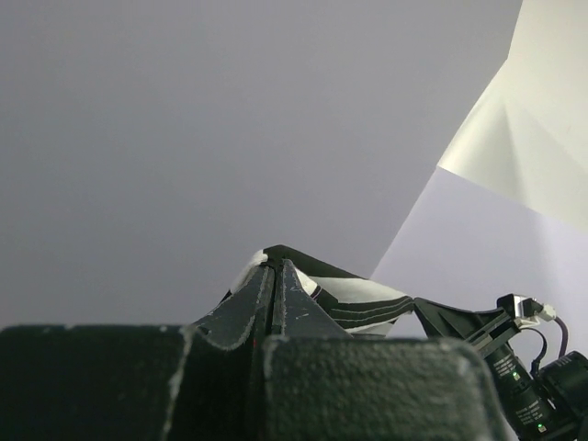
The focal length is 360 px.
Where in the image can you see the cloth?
(363, 299)

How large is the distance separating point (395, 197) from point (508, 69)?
0.571 meters

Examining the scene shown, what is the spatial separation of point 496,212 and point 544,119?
0.973 feet

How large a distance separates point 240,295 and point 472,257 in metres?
0.846

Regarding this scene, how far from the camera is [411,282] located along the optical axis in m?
0.827

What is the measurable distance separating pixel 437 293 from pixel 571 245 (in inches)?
12.54

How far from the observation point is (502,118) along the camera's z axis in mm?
932

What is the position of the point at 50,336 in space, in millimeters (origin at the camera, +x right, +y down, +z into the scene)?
(-23, 11, 33)

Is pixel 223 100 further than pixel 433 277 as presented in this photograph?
No

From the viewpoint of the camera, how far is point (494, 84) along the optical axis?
95.6cm

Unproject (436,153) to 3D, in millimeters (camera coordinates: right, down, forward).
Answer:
(328, -157, 816)

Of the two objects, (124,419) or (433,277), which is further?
(433,277)

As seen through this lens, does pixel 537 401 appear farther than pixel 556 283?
No

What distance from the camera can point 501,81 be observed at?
0.958 metres

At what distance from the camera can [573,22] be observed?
3.173 feet

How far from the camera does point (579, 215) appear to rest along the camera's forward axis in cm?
82.1

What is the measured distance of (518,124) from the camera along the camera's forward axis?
922 millimetres

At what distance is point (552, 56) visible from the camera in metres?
0.958
